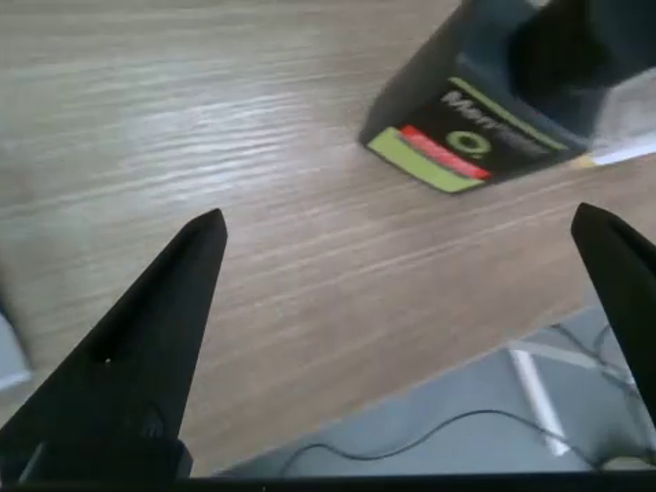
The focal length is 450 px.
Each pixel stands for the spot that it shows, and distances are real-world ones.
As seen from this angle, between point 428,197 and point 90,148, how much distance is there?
0.533 feet

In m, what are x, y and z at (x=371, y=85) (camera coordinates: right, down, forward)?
(0.023, -0.085, 0.235)

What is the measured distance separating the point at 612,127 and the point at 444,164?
104 mm

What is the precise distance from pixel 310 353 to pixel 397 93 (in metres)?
0.13

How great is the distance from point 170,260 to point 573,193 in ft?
0.82

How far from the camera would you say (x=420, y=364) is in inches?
9.21

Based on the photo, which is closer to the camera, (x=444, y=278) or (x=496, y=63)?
(x=496, y=63)

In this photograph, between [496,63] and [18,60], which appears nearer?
[496,63]

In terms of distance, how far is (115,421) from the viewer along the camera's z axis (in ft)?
0.23

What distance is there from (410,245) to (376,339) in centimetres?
5.3

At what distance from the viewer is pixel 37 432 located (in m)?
0.07

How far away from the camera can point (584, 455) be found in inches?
46.06

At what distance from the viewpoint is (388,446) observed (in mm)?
1043

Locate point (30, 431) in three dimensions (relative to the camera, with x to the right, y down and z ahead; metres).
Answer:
(-0.043, 0.027, 0.068)

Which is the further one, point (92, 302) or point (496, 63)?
point (92, 302)

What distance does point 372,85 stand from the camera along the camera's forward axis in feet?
0.77

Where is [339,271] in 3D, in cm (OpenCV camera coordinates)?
(0.6, 1.2, 22.6)

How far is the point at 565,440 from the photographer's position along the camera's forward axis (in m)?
1.16

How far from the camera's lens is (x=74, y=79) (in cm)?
20.1

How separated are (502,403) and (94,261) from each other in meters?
1.15

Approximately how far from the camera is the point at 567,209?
10.34 inches
